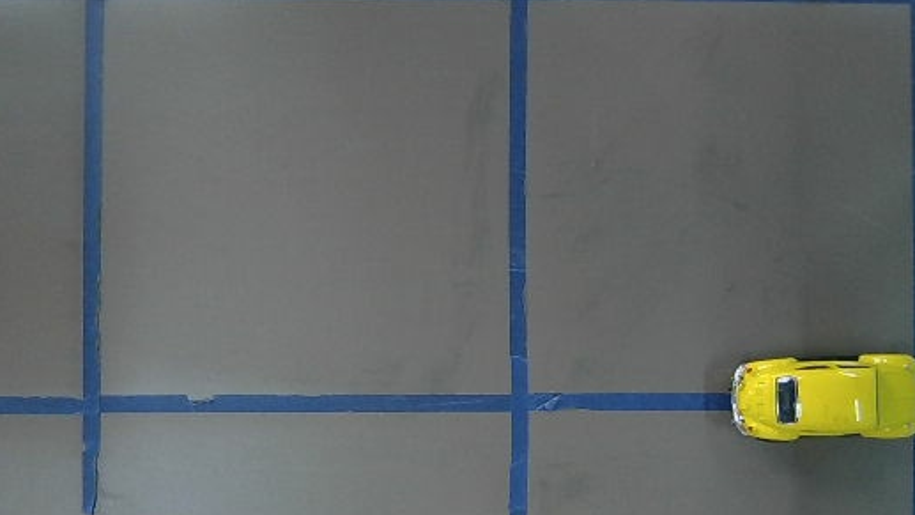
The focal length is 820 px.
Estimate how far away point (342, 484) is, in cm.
47.5
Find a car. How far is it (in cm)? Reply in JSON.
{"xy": [866, 395], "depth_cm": 44.2}
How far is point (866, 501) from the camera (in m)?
0.48
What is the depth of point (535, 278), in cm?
47.7
